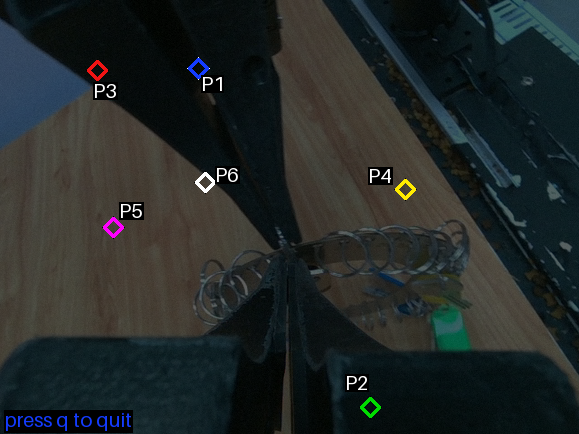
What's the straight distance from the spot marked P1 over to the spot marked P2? roughly 10.9 cm
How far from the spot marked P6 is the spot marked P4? roughly 22.0 cm
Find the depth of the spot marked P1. roughly 11.6 cm
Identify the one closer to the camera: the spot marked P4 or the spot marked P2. the spot marked P2
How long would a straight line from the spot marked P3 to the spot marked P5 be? roughly 41.7 cm
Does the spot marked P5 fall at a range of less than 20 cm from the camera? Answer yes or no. no
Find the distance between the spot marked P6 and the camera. roughly 44.1 cm
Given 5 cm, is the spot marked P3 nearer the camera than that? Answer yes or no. no
